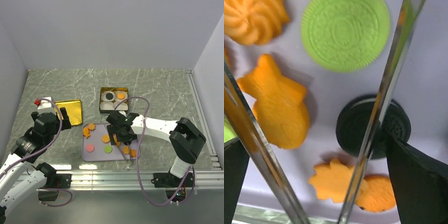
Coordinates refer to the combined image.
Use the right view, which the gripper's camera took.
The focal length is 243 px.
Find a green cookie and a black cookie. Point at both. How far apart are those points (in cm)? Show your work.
Green cookie: at (345, 25), depth ≈ 12.0 cm
Black cookie: at (361, 126), depth ≈ 14.6 cm
Difference in the image plane ≈ 5.3 cm
Depth difference = 14.6 − 12.0 = 2.6 cm
Straight-line distance = √(difference in the image plane² + depth difference²) = √(5.3² + 2.6²) = 5.9 cm
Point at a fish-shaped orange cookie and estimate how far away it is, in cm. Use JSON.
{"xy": [277, 108], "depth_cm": 14.0}
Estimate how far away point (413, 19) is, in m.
0.12
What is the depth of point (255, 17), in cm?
11.4
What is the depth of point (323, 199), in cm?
19.0
